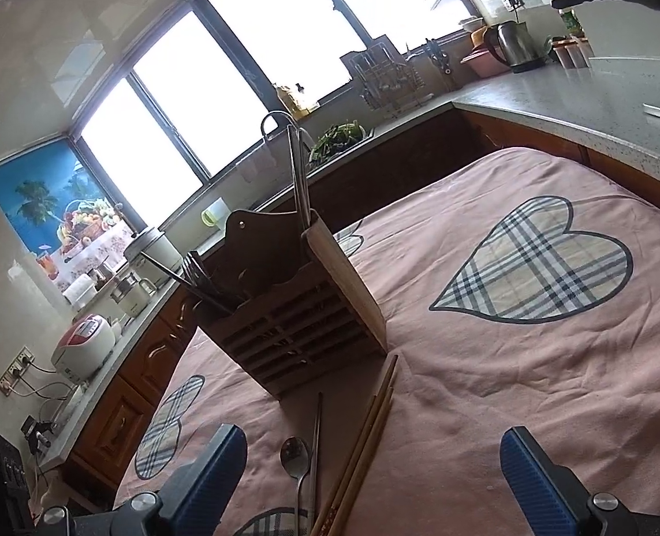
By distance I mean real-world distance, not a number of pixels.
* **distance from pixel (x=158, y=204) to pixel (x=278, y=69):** 1.3 meters
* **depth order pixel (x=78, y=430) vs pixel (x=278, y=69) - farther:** Pixel (x=278, y=69)
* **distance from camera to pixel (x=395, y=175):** 1.4 meters
